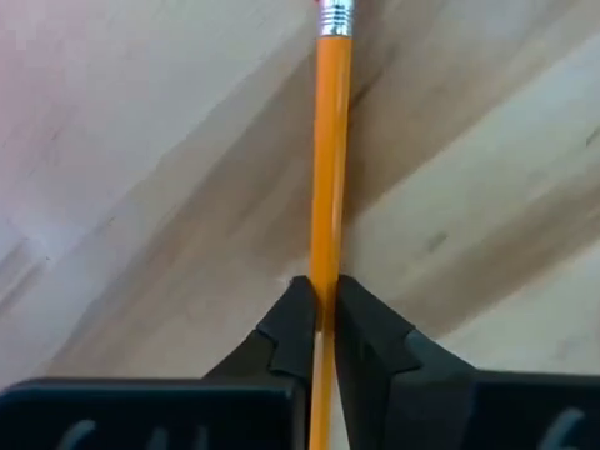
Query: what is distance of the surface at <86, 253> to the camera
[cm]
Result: 11.7 cm
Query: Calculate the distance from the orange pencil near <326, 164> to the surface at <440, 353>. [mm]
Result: 49 mm
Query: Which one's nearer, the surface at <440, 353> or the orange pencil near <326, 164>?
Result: the surface at <440, 353>
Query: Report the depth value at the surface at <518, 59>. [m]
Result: 0.096 m
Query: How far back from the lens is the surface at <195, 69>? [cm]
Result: 10.0 cm
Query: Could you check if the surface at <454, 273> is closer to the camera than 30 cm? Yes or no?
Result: yes
